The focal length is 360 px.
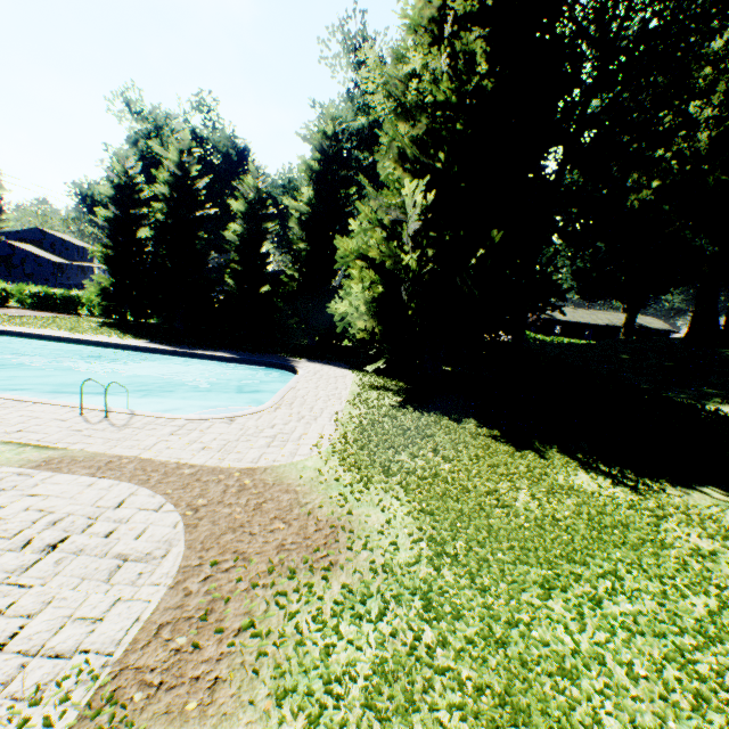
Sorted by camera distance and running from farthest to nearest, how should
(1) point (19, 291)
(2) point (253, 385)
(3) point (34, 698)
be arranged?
(1) point (19, 291) > (2) point (253, 385) > (3) point (34, 698)

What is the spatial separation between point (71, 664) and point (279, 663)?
2.06 meters

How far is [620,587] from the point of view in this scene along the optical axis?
18.6 feet

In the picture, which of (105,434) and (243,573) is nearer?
(243,573)

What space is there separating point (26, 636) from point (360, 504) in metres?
4.81

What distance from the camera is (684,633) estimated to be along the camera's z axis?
4902mm

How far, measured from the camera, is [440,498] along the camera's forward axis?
7637 millimetres

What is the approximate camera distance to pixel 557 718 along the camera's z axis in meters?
3.65

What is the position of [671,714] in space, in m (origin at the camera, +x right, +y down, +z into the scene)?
(3.25, 3.70, 3.86)

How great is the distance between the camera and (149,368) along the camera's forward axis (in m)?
20.5

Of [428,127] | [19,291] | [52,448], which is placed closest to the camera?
[52,448]

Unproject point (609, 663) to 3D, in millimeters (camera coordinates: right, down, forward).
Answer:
(2938, 3579, 4363)

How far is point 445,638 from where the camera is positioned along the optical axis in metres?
4.41

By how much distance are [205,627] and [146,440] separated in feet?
19.2

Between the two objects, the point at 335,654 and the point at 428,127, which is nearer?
the point at 335,654

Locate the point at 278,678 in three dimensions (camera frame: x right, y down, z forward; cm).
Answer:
(-89, 324, 376)

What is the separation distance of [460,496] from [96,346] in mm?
21502

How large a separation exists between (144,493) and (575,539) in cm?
799

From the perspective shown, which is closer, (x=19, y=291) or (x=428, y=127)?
(x=428, y=127)

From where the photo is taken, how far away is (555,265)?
15.0m

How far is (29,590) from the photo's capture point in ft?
14.5

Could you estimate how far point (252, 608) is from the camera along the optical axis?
4539 mm

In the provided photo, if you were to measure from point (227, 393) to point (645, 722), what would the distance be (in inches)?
788
